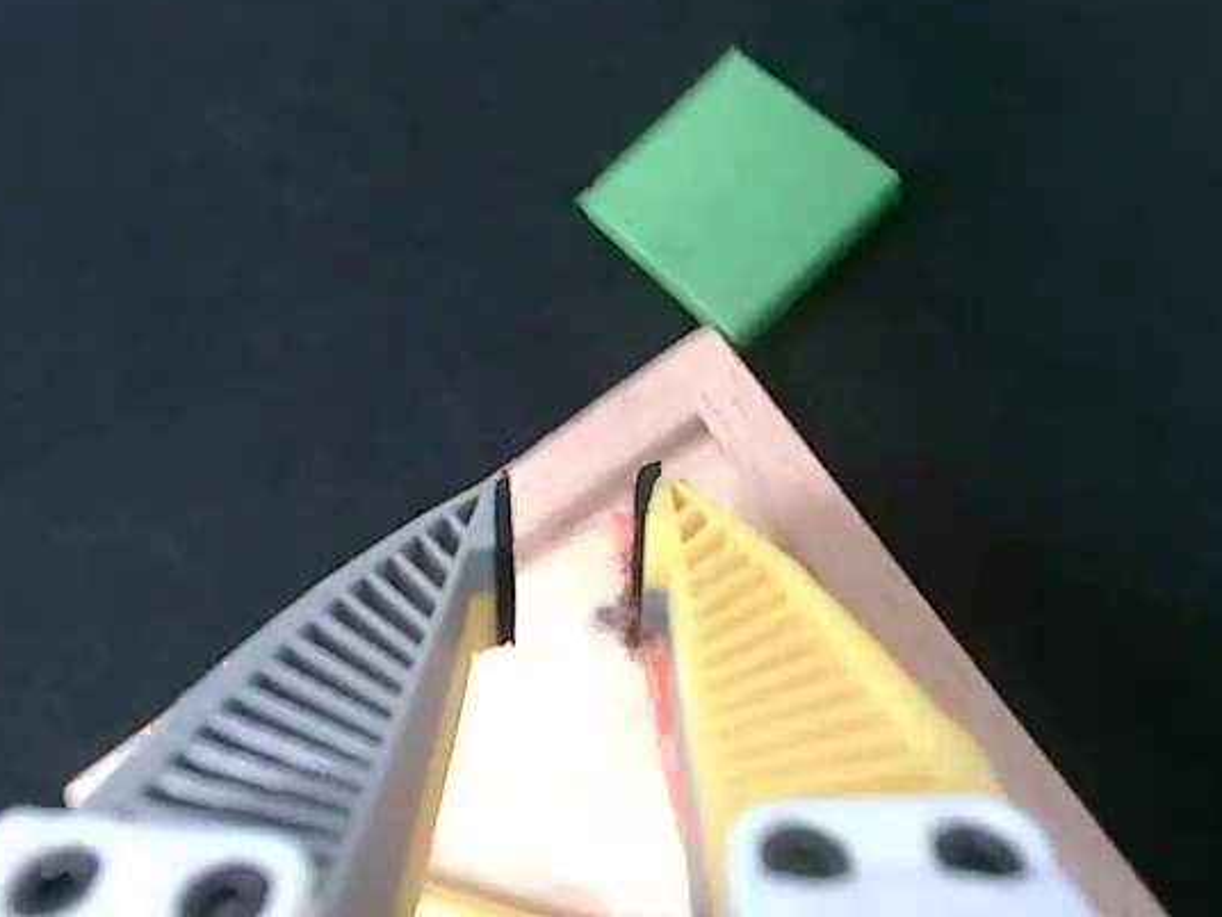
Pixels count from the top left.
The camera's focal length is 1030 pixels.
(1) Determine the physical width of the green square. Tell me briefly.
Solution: About 1.4 inches.
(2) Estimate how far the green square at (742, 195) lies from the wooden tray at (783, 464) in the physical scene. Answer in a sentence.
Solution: The distance is about 1.6 inches.
